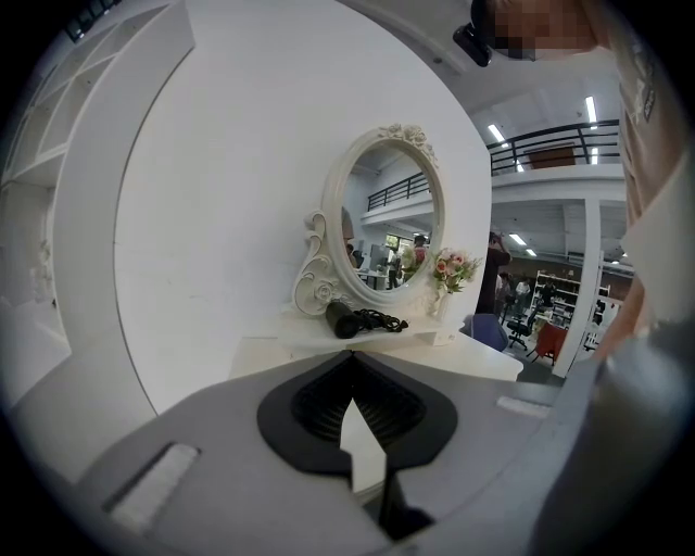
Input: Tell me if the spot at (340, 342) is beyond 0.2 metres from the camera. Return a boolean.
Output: true
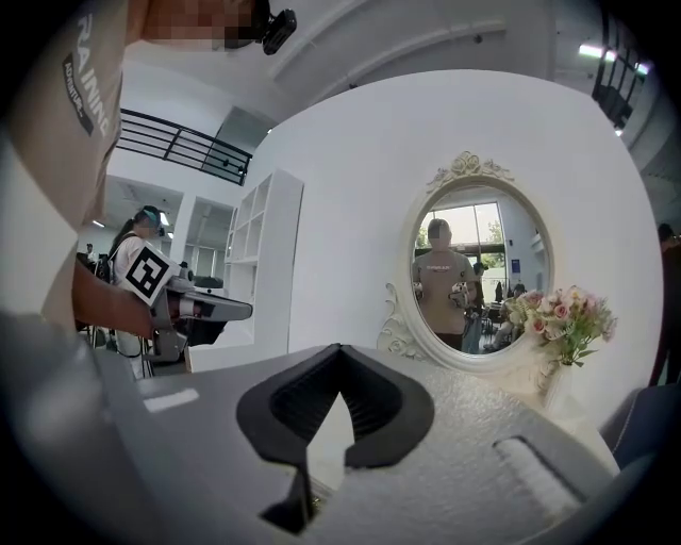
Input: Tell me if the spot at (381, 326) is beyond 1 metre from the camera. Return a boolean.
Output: false
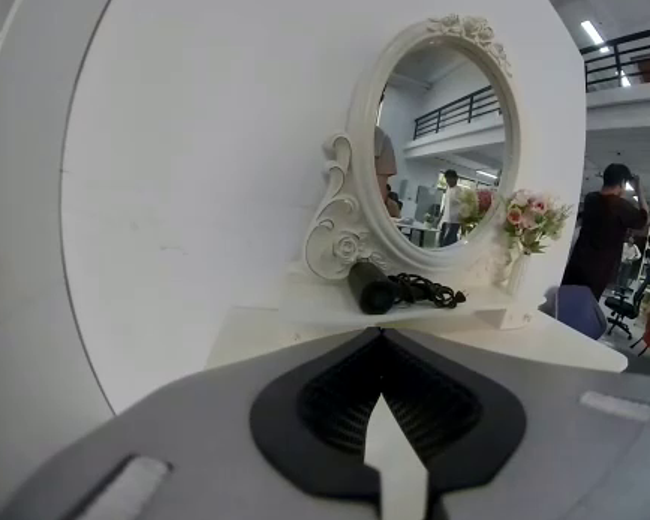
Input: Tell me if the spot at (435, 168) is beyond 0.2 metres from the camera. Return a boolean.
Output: true
